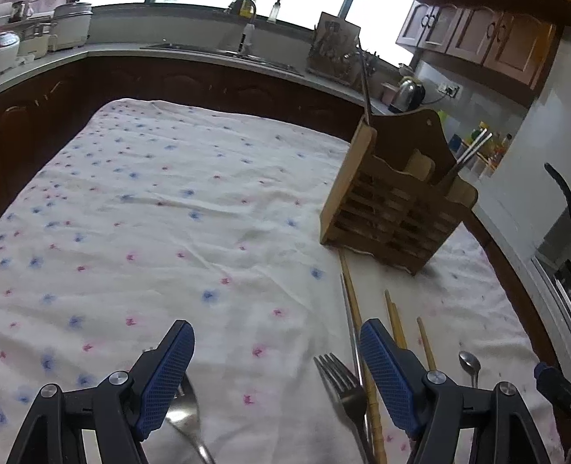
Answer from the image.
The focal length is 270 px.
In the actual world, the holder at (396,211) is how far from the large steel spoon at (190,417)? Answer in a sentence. The 3D distance between the holder at (396,211) and the large steel spoon at (190,417) comes to 26.6 cm.
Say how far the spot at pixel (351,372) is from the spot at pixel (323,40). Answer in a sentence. The distance separating the spot at pixel (351,372) and the spot at pixel (323,40) is roughly 163.4 cm.
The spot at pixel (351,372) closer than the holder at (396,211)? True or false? true
